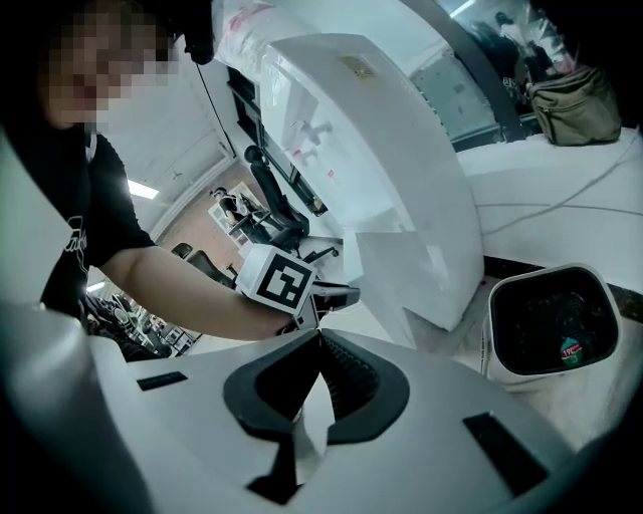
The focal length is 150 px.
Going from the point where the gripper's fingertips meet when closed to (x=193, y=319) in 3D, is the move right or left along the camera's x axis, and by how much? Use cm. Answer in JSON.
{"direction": "left", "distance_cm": 16.2}

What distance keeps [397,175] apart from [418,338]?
1.687 ft

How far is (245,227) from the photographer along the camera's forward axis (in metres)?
1.075

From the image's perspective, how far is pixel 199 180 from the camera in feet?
8.549

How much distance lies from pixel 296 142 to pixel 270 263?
33.6cm

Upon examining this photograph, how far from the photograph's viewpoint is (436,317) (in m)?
0.383

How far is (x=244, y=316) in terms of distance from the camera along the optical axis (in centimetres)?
18.0

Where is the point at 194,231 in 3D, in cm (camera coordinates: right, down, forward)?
(-283.8, -53.0, 282.0)

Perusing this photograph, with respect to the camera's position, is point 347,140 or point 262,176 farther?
point 262,176

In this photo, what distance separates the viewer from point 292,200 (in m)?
2.519

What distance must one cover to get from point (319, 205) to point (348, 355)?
5.677ft

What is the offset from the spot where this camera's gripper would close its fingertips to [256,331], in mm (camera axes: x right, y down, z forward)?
(-80, 52, 80)

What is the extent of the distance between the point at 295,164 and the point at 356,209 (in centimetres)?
23.7

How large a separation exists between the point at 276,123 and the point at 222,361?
469 mm

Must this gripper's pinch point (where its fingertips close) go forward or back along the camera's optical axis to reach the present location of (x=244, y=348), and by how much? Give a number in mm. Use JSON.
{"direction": "back", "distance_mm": 36}

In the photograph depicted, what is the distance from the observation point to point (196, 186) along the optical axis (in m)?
2.607

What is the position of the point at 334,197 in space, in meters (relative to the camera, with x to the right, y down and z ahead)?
(0.040, -0.174, 0.439)

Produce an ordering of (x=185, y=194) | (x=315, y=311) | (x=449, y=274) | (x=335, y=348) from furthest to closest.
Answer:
1. (x=185, y=194)
2. (x=449, y=274)
3. (x=315, y=311)
4. (x=335, y=348)

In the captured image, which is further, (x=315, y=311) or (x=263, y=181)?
(x=263, y=181)

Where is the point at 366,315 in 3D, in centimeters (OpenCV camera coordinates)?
(21.0, 28.1, 65.9)

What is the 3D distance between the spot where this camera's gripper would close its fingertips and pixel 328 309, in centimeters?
12.3

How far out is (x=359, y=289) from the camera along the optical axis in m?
0.262

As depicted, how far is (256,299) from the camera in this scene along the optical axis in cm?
15.7

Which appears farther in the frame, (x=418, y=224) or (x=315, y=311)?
(x=418, y=224)

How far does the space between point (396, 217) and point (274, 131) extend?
39.9 cm

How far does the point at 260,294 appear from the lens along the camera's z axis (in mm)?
159

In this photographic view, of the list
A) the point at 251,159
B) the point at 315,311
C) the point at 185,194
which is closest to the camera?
the point at 315,311
